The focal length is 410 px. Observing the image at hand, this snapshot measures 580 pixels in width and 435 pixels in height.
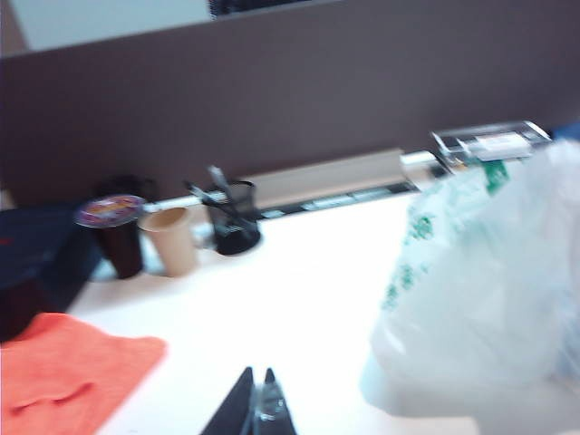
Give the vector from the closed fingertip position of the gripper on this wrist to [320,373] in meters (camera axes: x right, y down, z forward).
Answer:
(0.033, 0.126, 0.342)

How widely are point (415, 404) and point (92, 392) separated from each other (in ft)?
1.113

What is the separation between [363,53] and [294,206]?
12.25 inches

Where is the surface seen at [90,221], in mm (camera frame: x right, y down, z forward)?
(-299, 4, 596)

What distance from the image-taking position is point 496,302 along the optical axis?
32.3cm

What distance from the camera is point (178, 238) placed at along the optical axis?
606mm

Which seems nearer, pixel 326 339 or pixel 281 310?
pixel 326 339

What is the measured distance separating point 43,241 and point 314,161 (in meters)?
0.501

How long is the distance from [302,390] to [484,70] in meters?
0.698

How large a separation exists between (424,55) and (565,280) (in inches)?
23.50

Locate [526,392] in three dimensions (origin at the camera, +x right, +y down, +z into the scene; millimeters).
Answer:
(211, 161, 380)

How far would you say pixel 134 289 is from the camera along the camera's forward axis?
631 millimetres

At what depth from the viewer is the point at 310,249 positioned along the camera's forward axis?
2.142 feet

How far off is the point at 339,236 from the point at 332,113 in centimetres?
27.0

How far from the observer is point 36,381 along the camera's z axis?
0.475m

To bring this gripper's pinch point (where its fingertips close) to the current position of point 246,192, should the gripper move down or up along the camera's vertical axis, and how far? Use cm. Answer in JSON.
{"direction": "up", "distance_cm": 8.0}

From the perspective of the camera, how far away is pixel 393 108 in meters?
0.819

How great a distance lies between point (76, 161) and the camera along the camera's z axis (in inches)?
31.14

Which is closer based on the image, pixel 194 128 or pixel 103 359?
pixel 103 359

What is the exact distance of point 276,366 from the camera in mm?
454

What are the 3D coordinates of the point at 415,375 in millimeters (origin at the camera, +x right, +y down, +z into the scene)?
(91, 121, 318)

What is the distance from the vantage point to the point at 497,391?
387 millimetres

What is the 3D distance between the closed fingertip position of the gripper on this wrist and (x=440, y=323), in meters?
0.262

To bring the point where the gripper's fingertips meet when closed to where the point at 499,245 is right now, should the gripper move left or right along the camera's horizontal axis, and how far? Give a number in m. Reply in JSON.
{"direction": "right", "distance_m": 0.166}

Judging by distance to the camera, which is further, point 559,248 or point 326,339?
point 326,339

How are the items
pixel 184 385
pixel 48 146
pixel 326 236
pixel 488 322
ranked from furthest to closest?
pixel 48 146, pixel 326 236, pixel 184 385, pixel 488 322

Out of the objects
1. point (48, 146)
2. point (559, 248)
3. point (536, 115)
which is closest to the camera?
point (559, 248)
